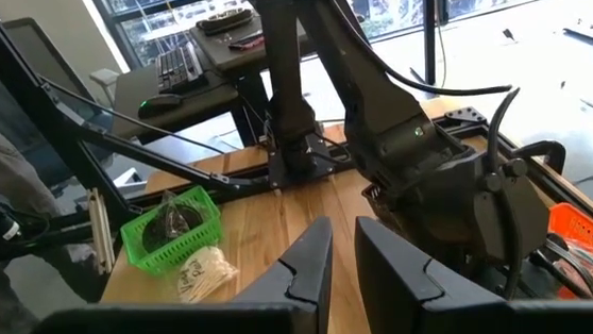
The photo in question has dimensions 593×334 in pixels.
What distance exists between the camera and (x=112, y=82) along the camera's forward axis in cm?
186.3

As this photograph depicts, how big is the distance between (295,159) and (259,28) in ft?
2.180

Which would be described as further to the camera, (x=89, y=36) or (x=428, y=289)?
(x=89, y=36)

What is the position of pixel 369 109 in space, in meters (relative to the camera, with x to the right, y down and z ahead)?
(0.067, -0.053, 0.315)

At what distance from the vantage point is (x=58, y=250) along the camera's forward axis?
0.743m

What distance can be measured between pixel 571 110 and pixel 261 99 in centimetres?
213.1

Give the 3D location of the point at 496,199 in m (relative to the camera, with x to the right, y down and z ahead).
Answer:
(0.144, 0.023, 0.240)

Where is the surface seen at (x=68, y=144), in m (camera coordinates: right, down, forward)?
(-0.376, -0.038, 0.585)

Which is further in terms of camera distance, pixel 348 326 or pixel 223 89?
pixel 223 89

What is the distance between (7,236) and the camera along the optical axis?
2.334 ft

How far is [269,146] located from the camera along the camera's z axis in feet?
2.589

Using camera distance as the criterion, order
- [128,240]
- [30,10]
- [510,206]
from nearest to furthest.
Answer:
1. [510,206]
2. [128,240]
3. [30,10]

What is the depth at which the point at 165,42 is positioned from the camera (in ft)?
11.555

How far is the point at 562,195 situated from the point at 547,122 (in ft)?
6.422

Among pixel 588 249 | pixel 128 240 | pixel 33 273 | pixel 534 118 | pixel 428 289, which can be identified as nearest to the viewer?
pixel 428 289

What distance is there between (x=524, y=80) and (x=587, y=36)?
90.2 cm

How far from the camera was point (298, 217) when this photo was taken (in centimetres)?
61.2

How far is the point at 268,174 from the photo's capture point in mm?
735

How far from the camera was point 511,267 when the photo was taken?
242 millimetres

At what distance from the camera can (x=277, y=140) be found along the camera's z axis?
650 millimetres

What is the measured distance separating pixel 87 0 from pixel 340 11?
345.0 cm

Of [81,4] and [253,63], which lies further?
[81,4]

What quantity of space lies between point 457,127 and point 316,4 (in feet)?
1.555
